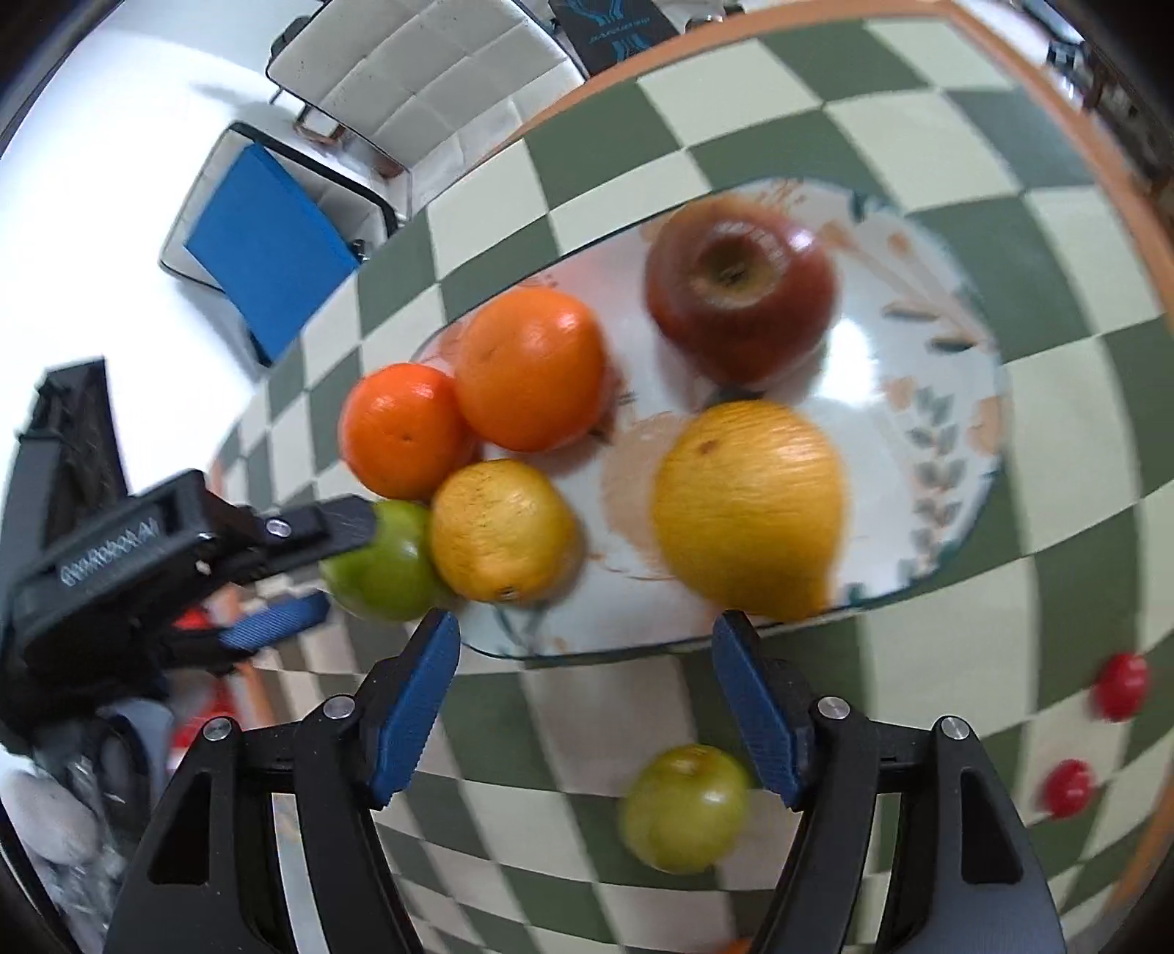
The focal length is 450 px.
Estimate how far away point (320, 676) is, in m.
0.323
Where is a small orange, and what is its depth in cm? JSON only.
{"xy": [532, 376], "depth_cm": 15.0}
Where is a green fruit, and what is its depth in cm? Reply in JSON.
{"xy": [682, 813], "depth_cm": 13.8}
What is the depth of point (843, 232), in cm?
12.9
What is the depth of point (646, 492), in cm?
18.3
